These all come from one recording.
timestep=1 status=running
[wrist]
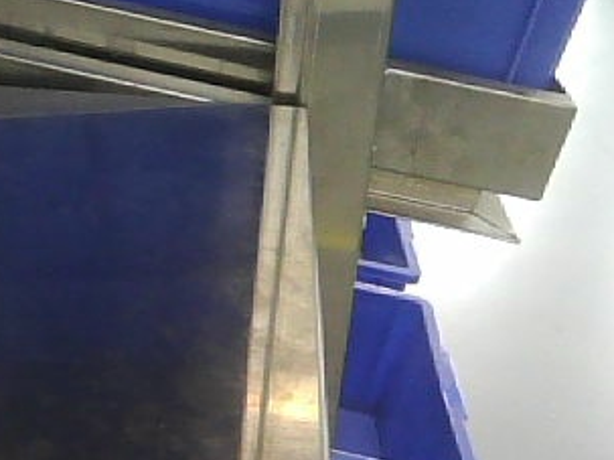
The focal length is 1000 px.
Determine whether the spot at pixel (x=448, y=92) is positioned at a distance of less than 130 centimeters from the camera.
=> yes
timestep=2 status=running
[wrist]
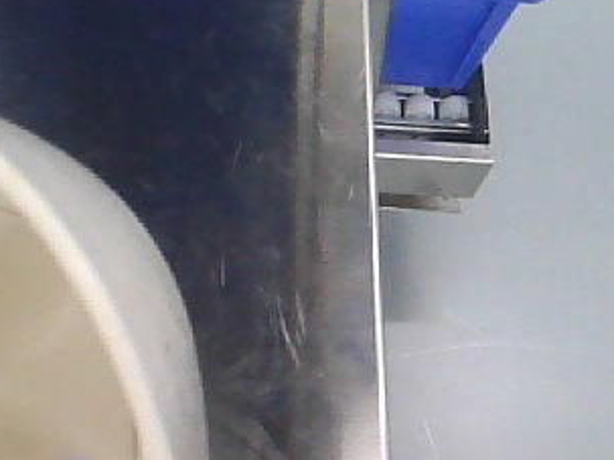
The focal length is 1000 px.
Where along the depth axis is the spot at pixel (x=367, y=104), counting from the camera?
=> 34.0 centimeters
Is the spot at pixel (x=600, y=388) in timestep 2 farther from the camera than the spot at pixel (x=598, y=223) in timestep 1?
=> no
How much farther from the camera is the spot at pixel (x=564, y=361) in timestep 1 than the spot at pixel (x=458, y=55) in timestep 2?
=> 88.1 centimeters
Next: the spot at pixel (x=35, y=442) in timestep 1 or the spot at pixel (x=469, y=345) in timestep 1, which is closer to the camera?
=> the spot at pixel (x=35, y=442) in timestep 1
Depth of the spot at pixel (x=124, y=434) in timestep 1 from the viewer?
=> 31.6 centimeters
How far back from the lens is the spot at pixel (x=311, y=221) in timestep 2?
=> 30.8 centimeters
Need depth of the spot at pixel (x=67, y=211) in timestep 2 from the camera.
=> 10.2 centimeters
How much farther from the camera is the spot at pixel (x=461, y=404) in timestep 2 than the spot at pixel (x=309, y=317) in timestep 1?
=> 65.8 centimeters
